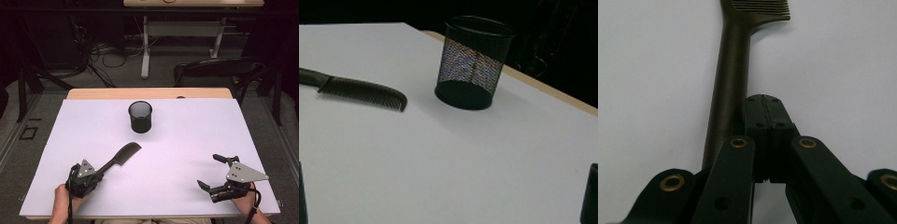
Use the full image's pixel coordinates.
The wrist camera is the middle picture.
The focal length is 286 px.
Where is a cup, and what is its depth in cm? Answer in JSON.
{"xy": [472, 63], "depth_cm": 34.1}
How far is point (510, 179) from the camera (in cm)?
26.9
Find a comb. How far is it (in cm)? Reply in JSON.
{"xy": [361, 93], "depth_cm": 35.8}
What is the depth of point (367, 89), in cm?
36.7
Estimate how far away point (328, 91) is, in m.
0.35
